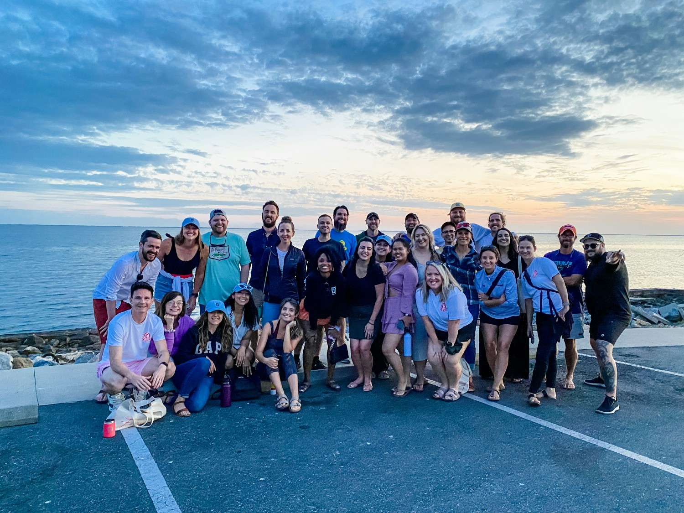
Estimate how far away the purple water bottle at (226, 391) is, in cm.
527.7
